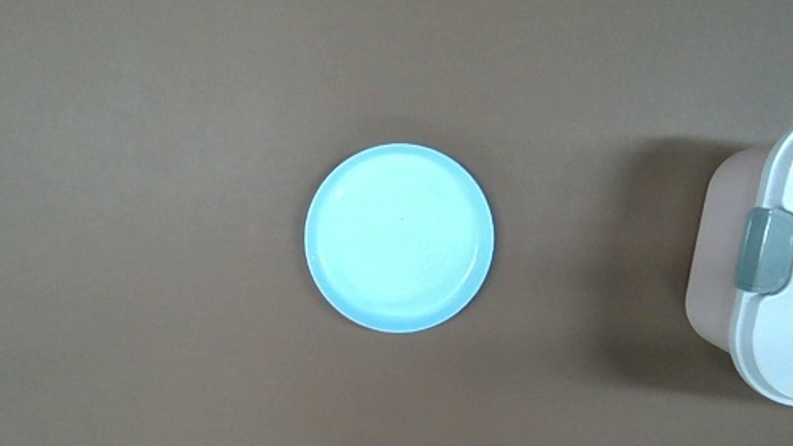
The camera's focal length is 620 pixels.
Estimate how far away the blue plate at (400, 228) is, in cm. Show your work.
Real span ≈ 18.6 cm
Edge pixels: (398, 144), (398, 332)
Span in pixels = 332 - 144 = 188 px
Distance = focal length · real span / span in pixels = 620 · 18.6 / 188 = 61.3 cm
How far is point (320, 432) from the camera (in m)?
0.654
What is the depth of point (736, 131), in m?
0.610
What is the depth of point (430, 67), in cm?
60.3
